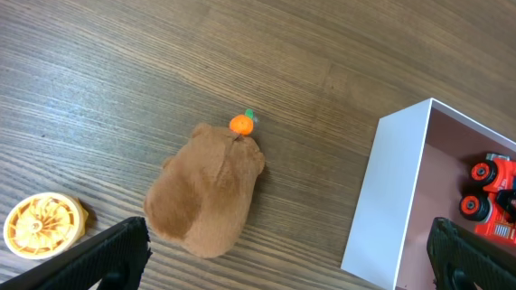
brown plush (x, y): (203, 191)
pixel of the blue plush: No blue plush in view
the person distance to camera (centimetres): No person visible
